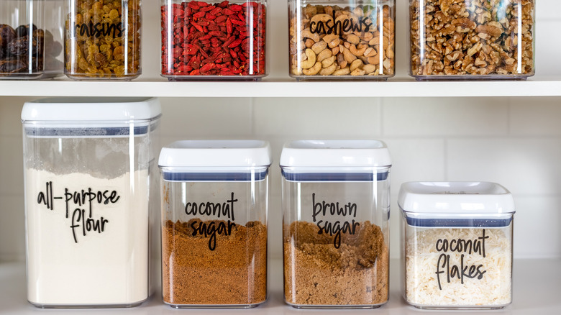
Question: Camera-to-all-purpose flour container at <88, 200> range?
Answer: 1000 millimeters

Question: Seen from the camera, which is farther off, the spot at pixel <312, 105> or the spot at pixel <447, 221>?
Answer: the spot at pixel <312, 105>

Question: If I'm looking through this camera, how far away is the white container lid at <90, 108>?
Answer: 994 millimeters

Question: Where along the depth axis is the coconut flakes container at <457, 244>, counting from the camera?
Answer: 996 millimeters

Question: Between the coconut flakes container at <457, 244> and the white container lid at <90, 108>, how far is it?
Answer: 395 millimeters

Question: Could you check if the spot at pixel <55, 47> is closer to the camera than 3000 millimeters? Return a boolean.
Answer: true

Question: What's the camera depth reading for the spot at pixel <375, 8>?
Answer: 993 millimeters

